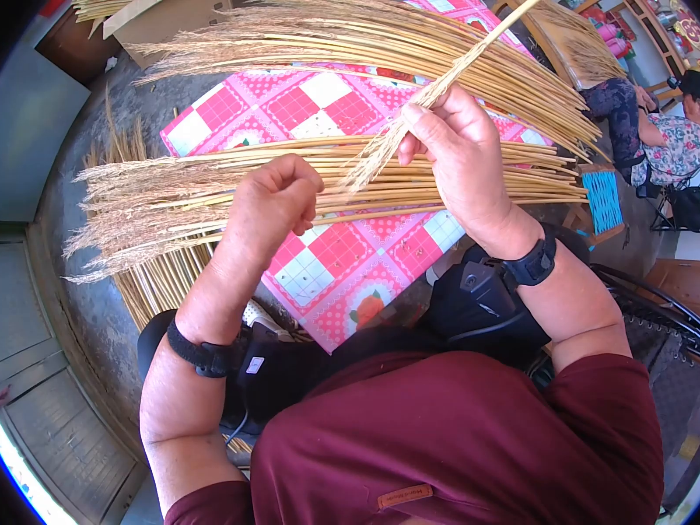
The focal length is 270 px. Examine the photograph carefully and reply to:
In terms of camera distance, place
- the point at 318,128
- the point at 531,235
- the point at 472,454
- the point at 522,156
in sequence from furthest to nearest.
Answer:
the point at 522,156, the point at 318,128, the point at 531,235, the point at 472,454

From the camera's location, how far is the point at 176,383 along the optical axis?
19.1cm

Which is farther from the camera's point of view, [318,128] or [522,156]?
[522,156]

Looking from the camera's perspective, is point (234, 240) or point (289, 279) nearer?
point (234, 240)

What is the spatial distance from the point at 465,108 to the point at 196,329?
0.889 feet

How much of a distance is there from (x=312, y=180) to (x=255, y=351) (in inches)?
6.85

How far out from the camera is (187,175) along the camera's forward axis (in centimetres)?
31.9

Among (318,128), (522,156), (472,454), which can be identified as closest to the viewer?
(472,454)

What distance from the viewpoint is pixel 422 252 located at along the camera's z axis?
1.285 feet

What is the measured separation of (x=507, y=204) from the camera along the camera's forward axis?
0.613 feet

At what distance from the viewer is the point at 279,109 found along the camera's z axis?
35.1 cm

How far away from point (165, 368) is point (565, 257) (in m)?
0.389

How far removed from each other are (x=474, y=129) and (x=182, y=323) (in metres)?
0.279

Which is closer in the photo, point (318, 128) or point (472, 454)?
point (472, 454)

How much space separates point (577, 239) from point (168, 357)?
0.497 metres

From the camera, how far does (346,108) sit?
36.3 centimetres

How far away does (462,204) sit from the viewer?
0.603ft

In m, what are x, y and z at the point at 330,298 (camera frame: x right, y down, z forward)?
(-0.028, 0.051, 0.378)

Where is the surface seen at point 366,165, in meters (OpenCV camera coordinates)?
(0.012, -0.078, 0.208)

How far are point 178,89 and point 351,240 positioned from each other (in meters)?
0.801

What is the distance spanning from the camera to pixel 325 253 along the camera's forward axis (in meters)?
0.374

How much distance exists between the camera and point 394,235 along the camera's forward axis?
38.4 centimetres

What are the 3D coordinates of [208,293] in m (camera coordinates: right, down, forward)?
(-0.114, 0.025, 0.194)
